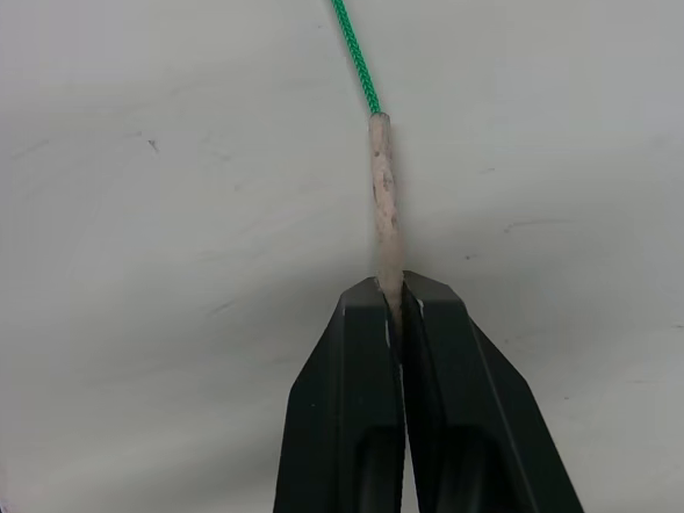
[request] Taking depth into account, what's the distance between the spot at (315, 24) and the spot at (360, 124), in cm?
[reply] distance from the spot at (315, 24) to the spot at (360, 124) is roughly 2.5 cm
[request] In this photo, does the spot at (129, 500) lie less than 5 cm from the point the shot was taken from? (yes/no)
[reply] No
[request] How far does the spot at (279, 88) lie from the point of view of this shot, in cm?
[reply] The distance from the camera to the spot at (279, 88) comes out to 10.3 cm.
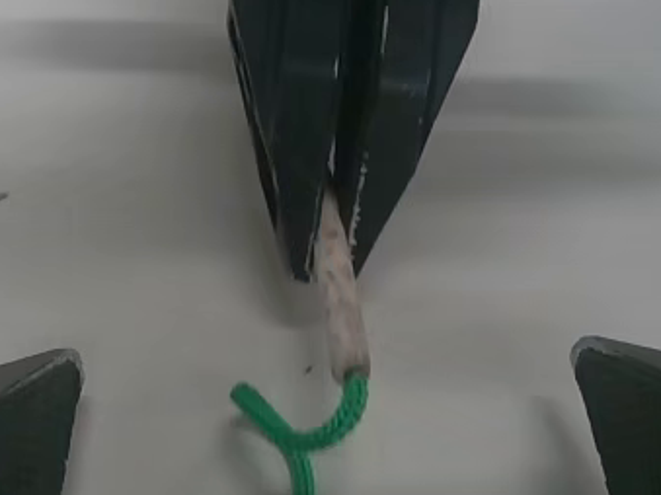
[request] Taking depth into account, what's the distance between the spot at (587, 365) and the spot at (178, 330), in cm?
[reply] distance from the spot at (587, 365) to the spot at (178, 330) is roughly 5.6 cm
[request] In this photo, does the spot at (178, 330) lie less than 7 cm from the point the shot was taken from? (yes/no)
[reply] No
[request] How far does the spot at (194, 431) lie from the point of view of this shot, in cm?
[reply] The distance from the camera to the spot at (194, 431) comes out to 10.2 cm.
